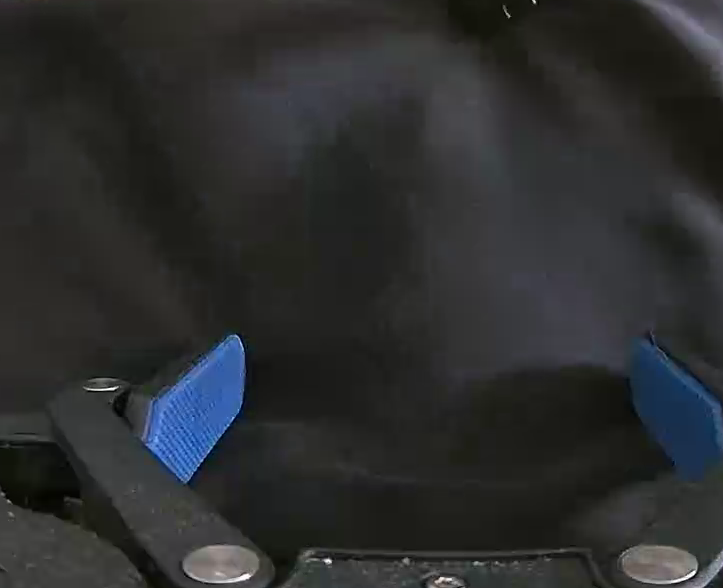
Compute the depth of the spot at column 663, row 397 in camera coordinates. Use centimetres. 12.1 cm
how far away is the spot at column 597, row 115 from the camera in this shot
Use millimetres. 196 mm
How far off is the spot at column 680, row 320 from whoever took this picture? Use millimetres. 164 mm
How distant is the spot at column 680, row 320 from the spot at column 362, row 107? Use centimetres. 9.9 cm
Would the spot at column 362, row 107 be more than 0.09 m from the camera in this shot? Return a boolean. true
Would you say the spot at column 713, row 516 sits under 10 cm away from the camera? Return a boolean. true
